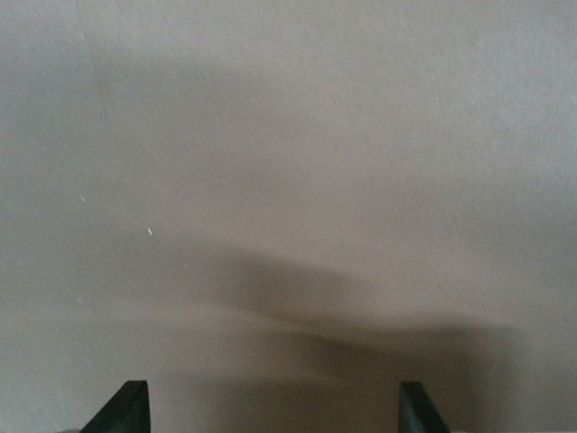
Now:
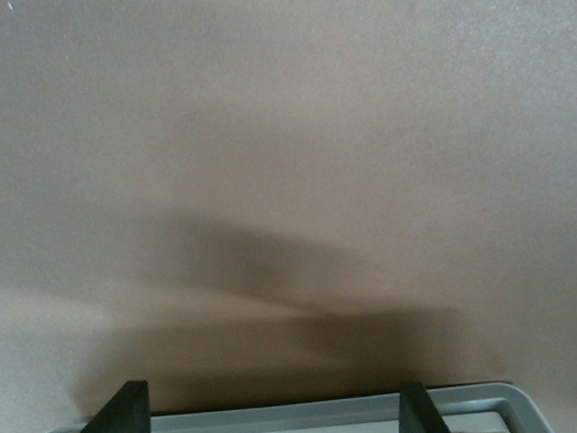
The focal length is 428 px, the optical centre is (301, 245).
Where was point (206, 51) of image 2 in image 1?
[295, 268]
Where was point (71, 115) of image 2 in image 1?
[183, 306]
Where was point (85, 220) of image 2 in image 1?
[180, 381]
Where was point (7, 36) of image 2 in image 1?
[145, 253]
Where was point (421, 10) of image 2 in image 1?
[463, 248]
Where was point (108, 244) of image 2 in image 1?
[196, 400]
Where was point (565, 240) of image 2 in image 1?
out of view
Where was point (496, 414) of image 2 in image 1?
out of view
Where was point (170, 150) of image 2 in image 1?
[258, 333]
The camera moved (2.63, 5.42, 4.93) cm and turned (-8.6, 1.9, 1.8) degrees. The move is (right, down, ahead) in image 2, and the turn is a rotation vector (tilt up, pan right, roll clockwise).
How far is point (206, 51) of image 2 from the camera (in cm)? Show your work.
In image 1: (295, 268)
Lens distortion: small
Corrected for the turn = (295, 268) rotated by (8.6, -1.9, -1.8) degrees = (280, 204)
Parallax in y = 204 - 51 = 153 px
Pixels from centre = 204 - 245 = -41 px
Depth = (focal length · move down - pixels from centre · move ahead) / parallax = (428 · 5.42 - (-41) · 4.93) / 153 = (2319.76 - (-202.13)) / 153 = 2521.89 / 153 = 16.5 cm
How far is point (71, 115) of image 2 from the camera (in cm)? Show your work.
In image 1: (183, 306)
Lens distortion: small
Corrected for the turn = (183, 306) rotated by (8.6, -1.9, -1.8) degrees = (170, 246)
Parallax in y = 246 - 115 = 131 px
Pixels from centre = 246 - 245 = 1 px
Depth = (focal length · move down - pixels from centre · move ahead) / parallax = (428 · 5.42 - 1 · 4.93) / 131 = (2319.76 - 4.93) / 131 = 2314.83 / 131 = 17.7 cm
